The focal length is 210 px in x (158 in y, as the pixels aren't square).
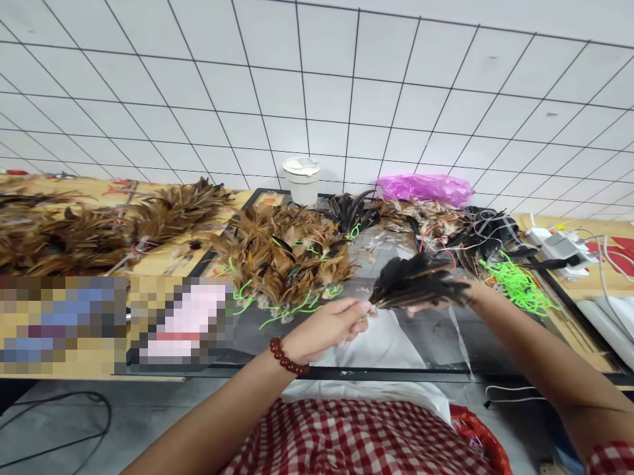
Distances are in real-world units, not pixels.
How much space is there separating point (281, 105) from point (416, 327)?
51.08 inches

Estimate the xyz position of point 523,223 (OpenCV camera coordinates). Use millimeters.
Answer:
(708, -64, 596)

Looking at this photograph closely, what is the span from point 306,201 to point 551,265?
669 millimetres

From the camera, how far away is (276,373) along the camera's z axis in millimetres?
225

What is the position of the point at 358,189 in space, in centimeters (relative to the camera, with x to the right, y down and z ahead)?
(13.3, -19.8, 63.7)

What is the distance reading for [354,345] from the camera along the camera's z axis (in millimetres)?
459

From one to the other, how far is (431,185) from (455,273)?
13.09 inches

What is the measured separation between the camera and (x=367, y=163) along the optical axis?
57.2 cm

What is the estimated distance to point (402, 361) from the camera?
41.6 centimetres

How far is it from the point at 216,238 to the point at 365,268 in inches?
12.99

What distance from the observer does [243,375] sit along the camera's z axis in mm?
228

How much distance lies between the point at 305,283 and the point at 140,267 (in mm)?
358

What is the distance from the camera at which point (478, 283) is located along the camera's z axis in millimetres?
271

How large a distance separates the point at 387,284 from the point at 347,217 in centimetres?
29.6

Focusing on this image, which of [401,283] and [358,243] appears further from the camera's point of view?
[358,243]

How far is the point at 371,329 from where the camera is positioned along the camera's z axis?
18.14 inches

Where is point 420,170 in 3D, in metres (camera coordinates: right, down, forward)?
(0.296, -0.254, 0.550)

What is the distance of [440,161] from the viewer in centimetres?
51.8

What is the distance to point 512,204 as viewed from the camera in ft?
1.978
